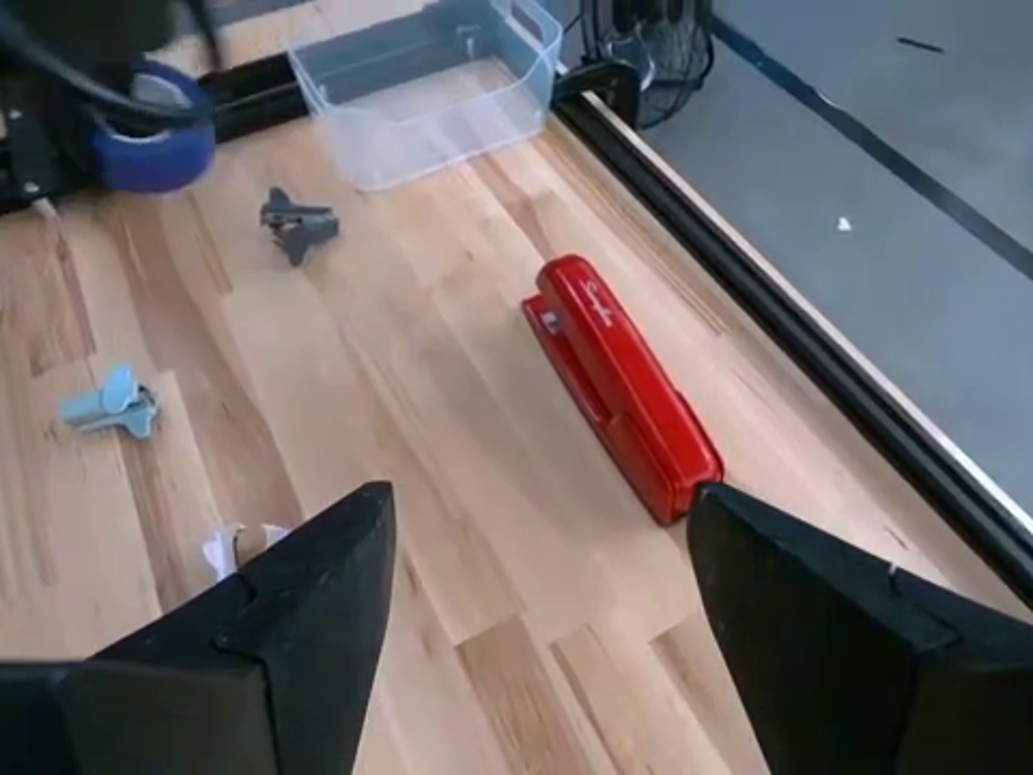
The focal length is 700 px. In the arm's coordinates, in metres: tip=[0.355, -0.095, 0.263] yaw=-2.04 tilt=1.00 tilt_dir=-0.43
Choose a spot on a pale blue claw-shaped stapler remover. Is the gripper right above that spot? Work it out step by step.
Pale blue claw-shaped stapler remover: at (121, 405)
Spot straight below the gripper: (549, 770)
Gap right in the picture ≈ -0.248 m
Gap up in the picture ≈ 0.190 m
Picture right, in the arm's axes = (cos(yaw), sin(yaw)) = (cos(-2.04), sin(-2.04)) = (-0.452, -0.892)
Picture up, in the arm's axes = (-sin(yaw), cos(yaw)) = (0.892, -0.452)
Move = gap right * picture right + gap up * picture up = -0.248 * (-0.452, -0.892) + 0.190 * (0.892, -0.452) = (0.282, 0.135) m
New position = tip + move = (0.355, -0.095) + (0.282, 0.135) = (0.637, 0.040) m
Distance to move = sqrt(0.282^2 + 0.135^2) = 0.313 m
Lined up (within 0.02 m)? 0.313 >= 0.02, so no
